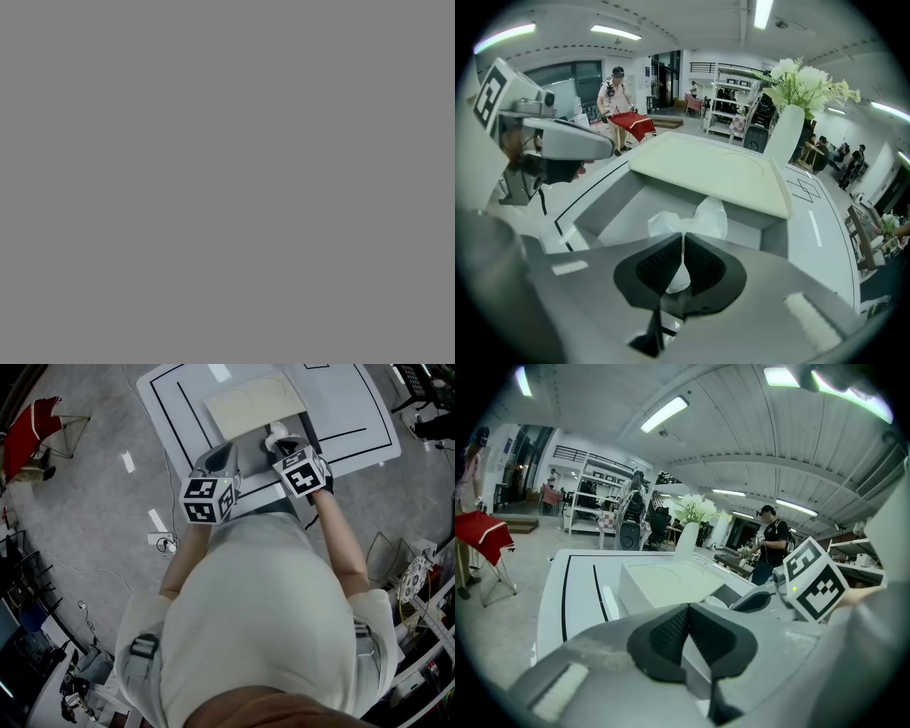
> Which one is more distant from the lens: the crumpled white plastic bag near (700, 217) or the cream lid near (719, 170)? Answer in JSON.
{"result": "cream lid"}
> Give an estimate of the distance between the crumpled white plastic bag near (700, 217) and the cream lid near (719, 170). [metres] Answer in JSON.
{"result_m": 0.076}
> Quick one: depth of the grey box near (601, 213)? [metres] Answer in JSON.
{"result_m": 0.127}
